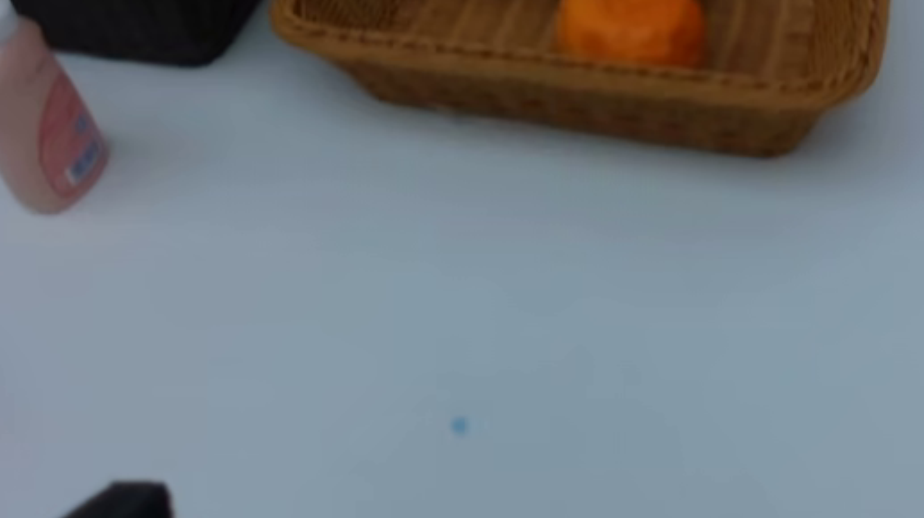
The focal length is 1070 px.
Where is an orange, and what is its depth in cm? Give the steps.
Location: (624, 11)
Edges: (560, 4), (704, 20)
Size in the image = √((704 − 560)² + (20 − 4)²) = 145 px
Actual size ≈ 7.1 cm
Distance from the camera = focal length × actual size / size in the image = 1070 × 7.1 / 145 = 52.4 cm
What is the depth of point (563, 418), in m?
0.443
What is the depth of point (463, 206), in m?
0.529
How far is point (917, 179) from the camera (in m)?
0.527
